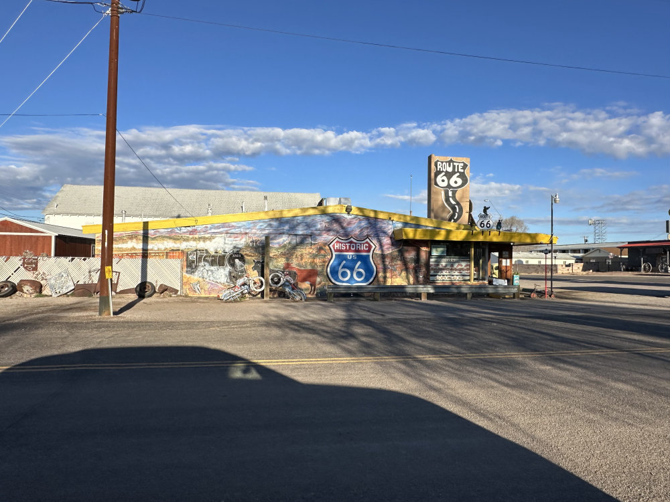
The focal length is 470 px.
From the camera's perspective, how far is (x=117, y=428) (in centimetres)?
496

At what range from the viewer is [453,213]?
104 ft

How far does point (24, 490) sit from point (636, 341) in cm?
1186

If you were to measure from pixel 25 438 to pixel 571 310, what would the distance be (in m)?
18.5

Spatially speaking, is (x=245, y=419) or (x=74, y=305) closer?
(x=245, y=419)

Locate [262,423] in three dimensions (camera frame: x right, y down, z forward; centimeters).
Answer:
(-80, 191, 515)

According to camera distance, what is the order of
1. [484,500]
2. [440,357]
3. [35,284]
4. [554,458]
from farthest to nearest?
[35,284], [440,357], [554,458], [484,500]

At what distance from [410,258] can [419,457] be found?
867 inches

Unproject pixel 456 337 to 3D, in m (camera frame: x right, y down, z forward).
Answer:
(2.94, 2.10, 11.25)

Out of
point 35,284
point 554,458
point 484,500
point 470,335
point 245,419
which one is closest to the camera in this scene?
point 484,500

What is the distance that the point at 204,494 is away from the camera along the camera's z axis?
3586 mm

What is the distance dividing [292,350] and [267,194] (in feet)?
181

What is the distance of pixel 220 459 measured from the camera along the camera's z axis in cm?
420

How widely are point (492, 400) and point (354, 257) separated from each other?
1913 cm

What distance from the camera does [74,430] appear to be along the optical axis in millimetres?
4887

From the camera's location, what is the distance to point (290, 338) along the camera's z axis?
1107cm

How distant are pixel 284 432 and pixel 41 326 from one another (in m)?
10.8

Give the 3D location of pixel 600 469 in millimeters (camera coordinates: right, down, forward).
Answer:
(2339, 1926, 4094)

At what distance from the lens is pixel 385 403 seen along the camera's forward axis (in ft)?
19.5

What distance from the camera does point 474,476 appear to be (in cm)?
393

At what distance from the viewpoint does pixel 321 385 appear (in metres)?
6.77

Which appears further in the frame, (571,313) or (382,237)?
(382,237)

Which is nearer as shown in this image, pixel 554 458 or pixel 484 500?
pixel 484 500
